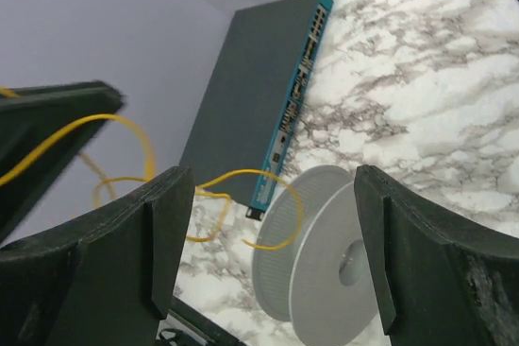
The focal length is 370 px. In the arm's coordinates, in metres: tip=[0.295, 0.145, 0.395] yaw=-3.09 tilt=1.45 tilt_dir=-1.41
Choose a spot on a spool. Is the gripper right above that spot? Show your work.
Spool: pixel (324, 261)
Spot straight below the gripper: (516, 278)
Offset right in the image ≈ -0.139 m
Offset up in the image ≈ 0.015 m
Image right, in the arm's axes = (cos(yaw), sin(yaw)) = (cos(-3.09), sin(-3.09)) = (-0.999, -0.052)
Image up, in the arm's axes = (-sin(yaw), cos(yaw)) = (0.052, -0.999)
Move = offset right × image right + offset up × image up = -0.139 × (-0.999, -0.052) + 0.015 × (0.052, -0.999) = (0.140, -0.008) m
New position = tip + move = (0.295, 0.145) + (0.140, -0.008) = (0.435, 0.137) m
Distance to move = √(0.140² + (-0.008)²) = 0.140 m
Lined up (within 0.02 m)? 0.140 ≥ 0.02, so no
